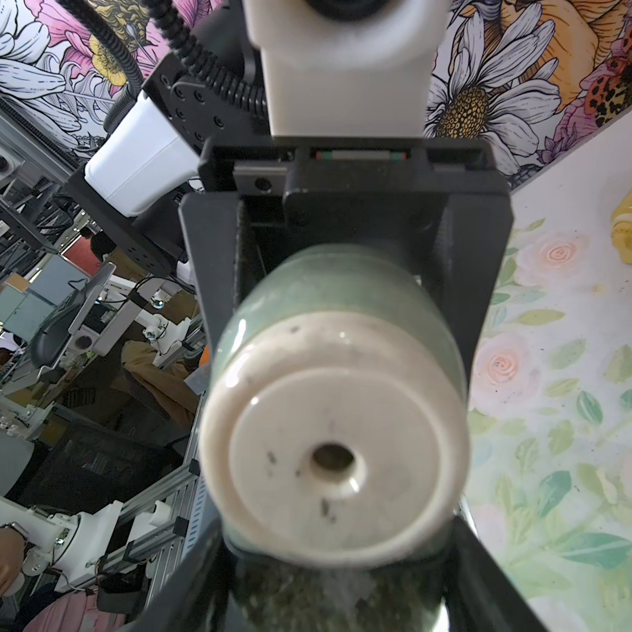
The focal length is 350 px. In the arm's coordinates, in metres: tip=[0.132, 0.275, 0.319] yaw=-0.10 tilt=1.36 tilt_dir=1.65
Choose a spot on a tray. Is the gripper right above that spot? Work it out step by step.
Tray: at (332, 599)
Going straight down, the gripper lands at: (336, 532)
Offset right in the picture ≈ 0.007 m
Offset up in the picture ≈ -0.016 m
Picture right, in the arm's axes = (cos(yaw), sin(yaw)) = (cos(-0.10), sin(-0.10)) = (0.995, -0.100)
Picture up, in the arm's axes = (-sin(yaw), cos(yaw)) = (0.100, 0.995)
Move = offset right * picture right + offset up * picture up = 0.007 * (0.995, -0.100) + (-0.016) * (0.100, 0.995) = (0.005, -0.017) m
Target = tip + move = (0.132, 0.275) + (0.005, -0.017) = (0.137, 0.258) m
Distance to move = sqrt(0.005^2 + (-0.017)^2) = 0.018 m
Lined up (within 0.02 m)? 0.018 < 0.02, so yes
